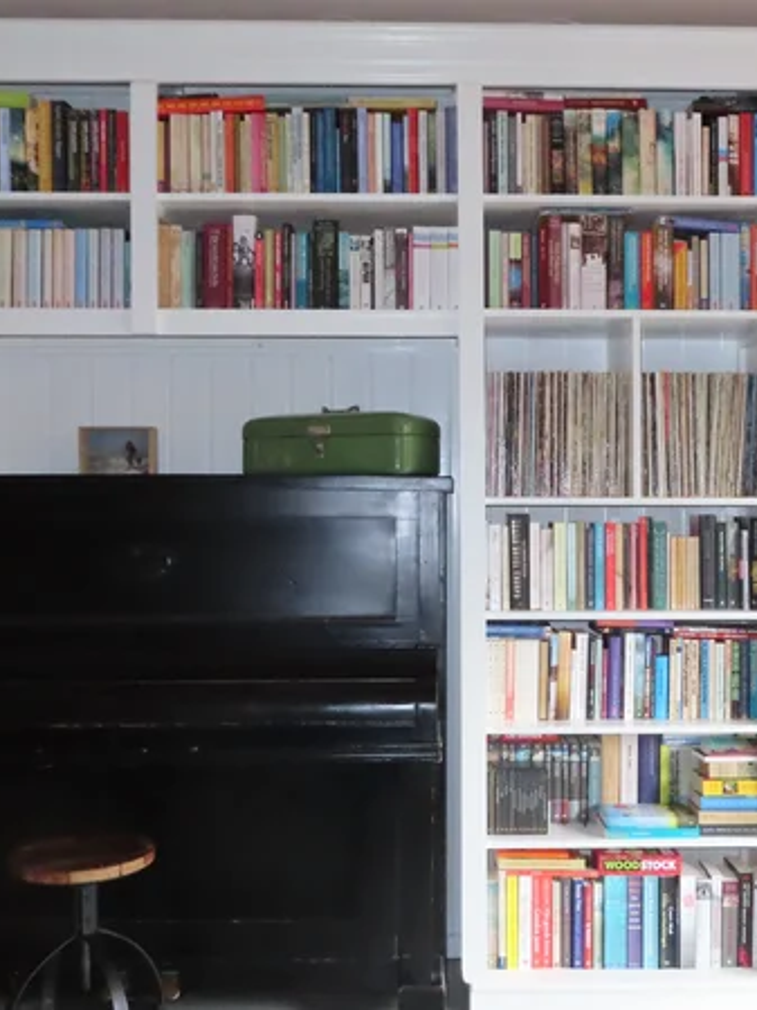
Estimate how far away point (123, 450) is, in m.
3.234
